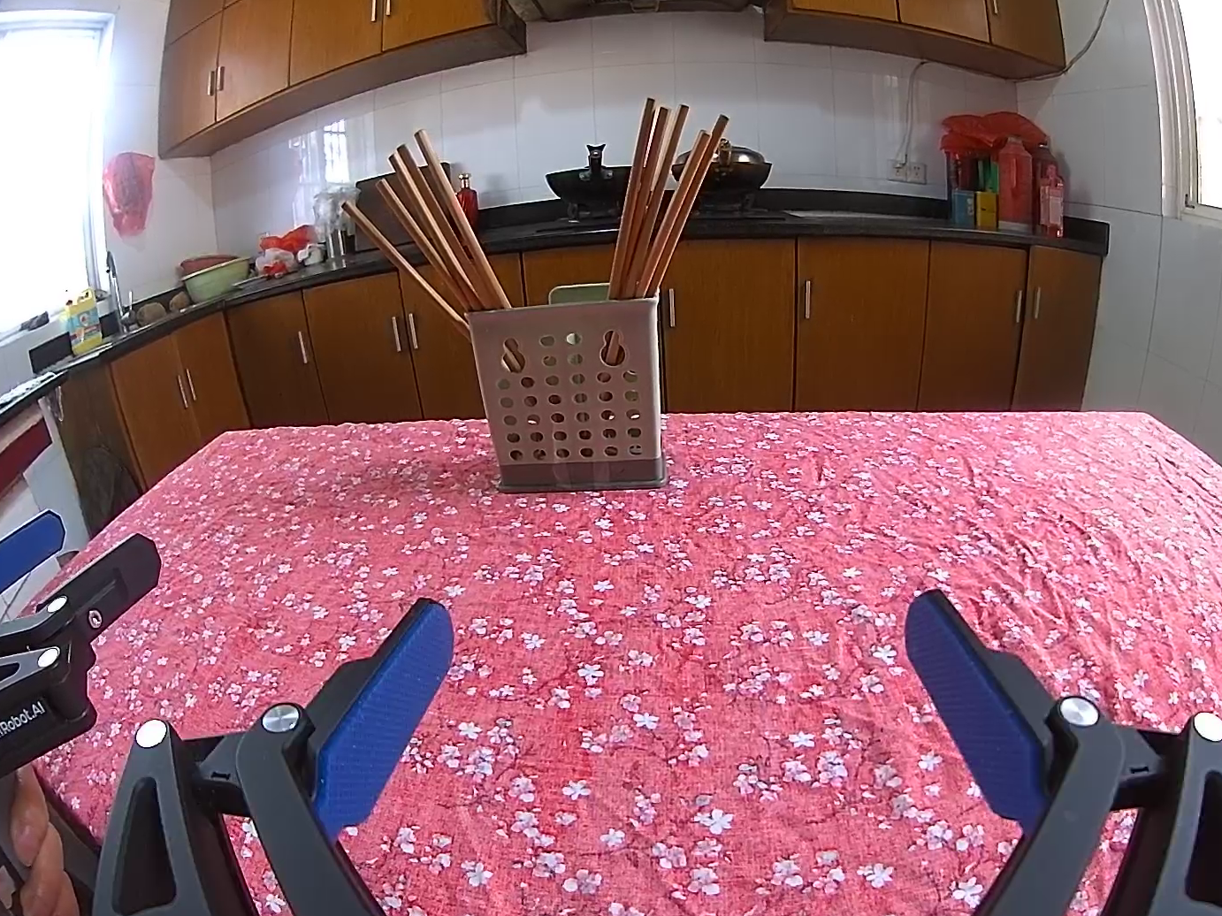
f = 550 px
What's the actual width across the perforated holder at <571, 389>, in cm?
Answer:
13.0 centimetres
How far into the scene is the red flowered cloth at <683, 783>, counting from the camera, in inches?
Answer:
7.6 inches
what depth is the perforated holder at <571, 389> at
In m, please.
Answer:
0.380 metres
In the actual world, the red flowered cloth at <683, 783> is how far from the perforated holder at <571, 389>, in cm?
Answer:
27.0 centimetres
